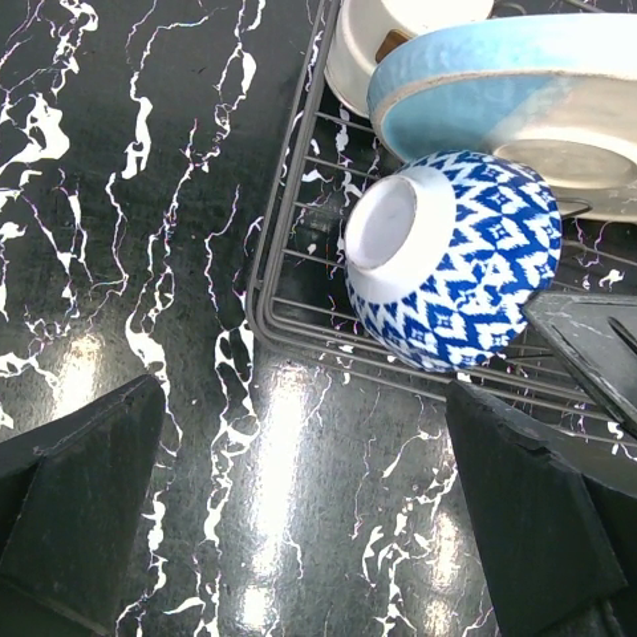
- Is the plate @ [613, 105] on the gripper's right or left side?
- For the plate @ [613, 105], it's right.
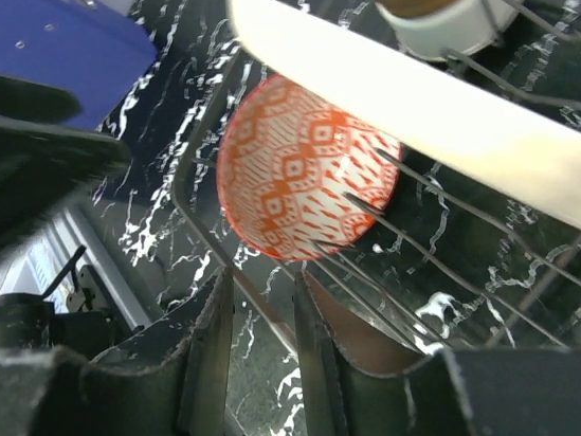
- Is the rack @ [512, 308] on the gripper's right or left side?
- For the rack @ [512, 308], it's right.
